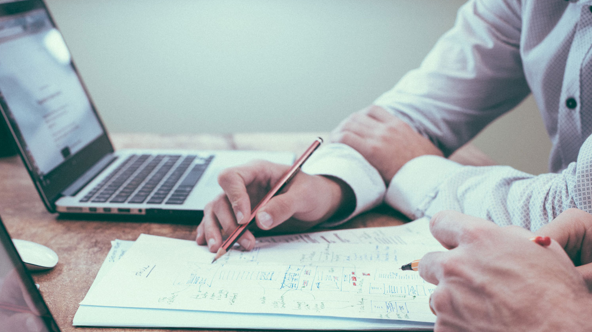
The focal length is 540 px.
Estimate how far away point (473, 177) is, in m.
0.508
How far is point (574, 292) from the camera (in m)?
0.313
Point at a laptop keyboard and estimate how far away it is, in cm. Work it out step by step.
Position in the image: (150, 180)
Edges: (80, 200), (207, 167)
Size in pixels = √((207 - 80)² + (200 - 167)²) = 131 px
Physical size ≈ 14.3 cm
Distance = focal length × physical size / size in pixels = 540 × 14.3 / 131 = 58.9 cm
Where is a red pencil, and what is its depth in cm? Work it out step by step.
Position in the image: (266, 198)
Edges: (212, 262), (319, 138)
Size in pixels = √((319 - 212)² + (262 - 138)²) = 164 px
Physical size ≈ 14.2 cm
Distance = focal length × physical size / size in pixels = 540 × 14.2 / 164 = 46.8 cm
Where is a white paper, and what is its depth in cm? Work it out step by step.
Position in the image: (272, 277)
Edges: (100, 280), (433, 286)
Size in pixels = √((433 - 100)² + (286 - 280)²) = 333 px
Physical size ≈ 24.8 cm
Distance = focal length × physical size / size in pixels = 540 × 24.8 / 333 = 40.2 cm
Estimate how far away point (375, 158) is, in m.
0.590
